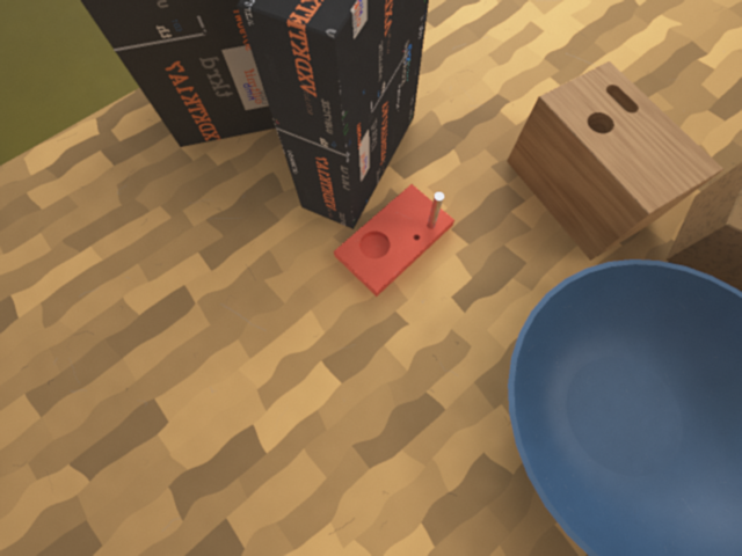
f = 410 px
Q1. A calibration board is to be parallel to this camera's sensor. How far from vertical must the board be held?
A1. 70°

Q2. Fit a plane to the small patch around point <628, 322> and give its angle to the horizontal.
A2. 40°

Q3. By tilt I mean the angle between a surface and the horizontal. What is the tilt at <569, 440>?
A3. 7°

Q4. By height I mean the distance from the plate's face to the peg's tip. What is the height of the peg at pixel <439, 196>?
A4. 38 mm

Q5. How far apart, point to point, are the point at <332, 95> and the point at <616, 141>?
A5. 171 mm

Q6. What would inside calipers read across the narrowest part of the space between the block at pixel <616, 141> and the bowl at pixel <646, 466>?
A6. 19 mm

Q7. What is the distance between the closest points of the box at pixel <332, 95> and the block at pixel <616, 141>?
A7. 80 mm

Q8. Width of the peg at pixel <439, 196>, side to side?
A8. 6 mm

